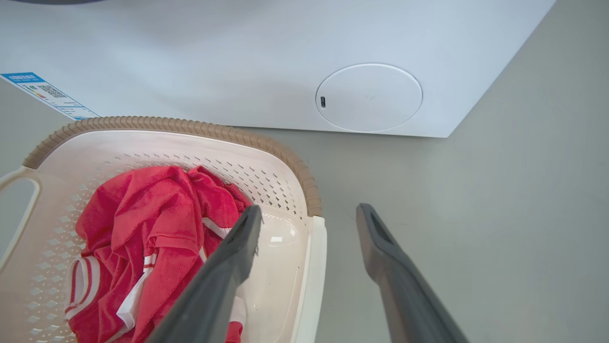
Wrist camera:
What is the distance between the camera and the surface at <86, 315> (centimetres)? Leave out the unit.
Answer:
22.0
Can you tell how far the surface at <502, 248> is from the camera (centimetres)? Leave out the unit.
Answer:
27.3
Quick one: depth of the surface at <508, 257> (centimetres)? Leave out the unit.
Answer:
26.9
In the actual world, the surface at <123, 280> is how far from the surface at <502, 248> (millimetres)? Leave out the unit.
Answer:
411
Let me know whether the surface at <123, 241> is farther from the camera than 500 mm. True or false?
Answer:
false
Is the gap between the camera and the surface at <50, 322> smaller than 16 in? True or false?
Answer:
true
